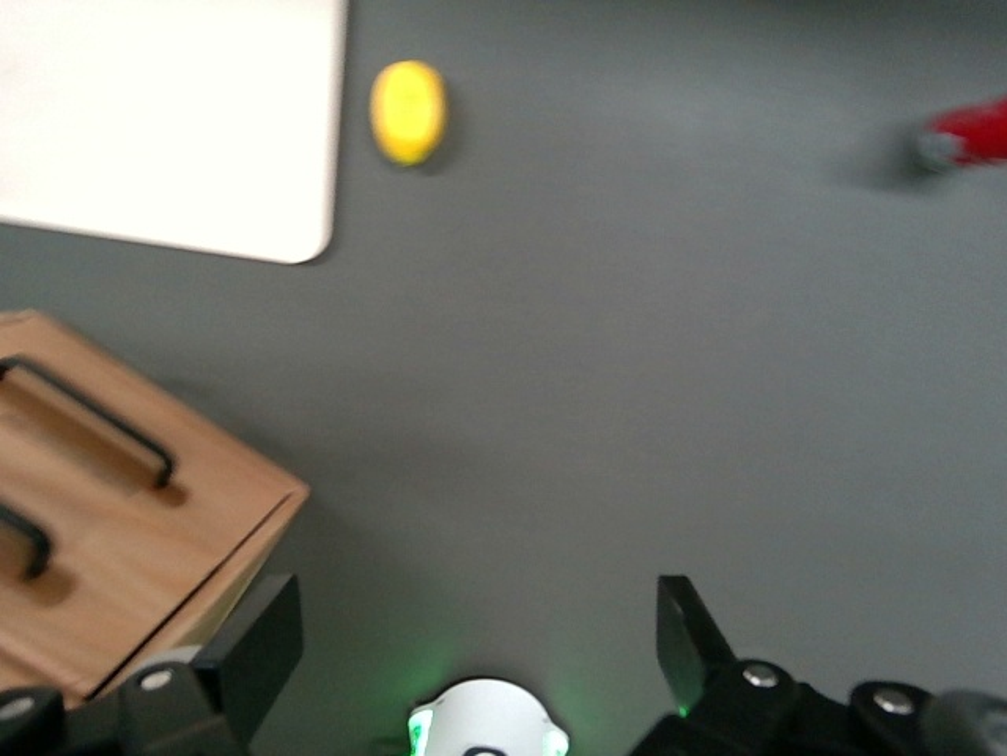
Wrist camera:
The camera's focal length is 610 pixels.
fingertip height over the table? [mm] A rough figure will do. 463
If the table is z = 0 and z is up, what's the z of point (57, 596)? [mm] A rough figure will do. 276
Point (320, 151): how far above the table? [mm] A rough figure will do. 0
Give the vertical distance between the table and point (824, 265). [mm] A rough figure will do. 0
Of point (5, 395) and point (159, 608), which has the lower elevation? point (5, 395)
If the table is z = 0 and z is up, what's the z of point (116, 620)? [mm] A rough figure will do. 269
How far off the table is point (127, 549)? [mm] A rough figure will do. 210
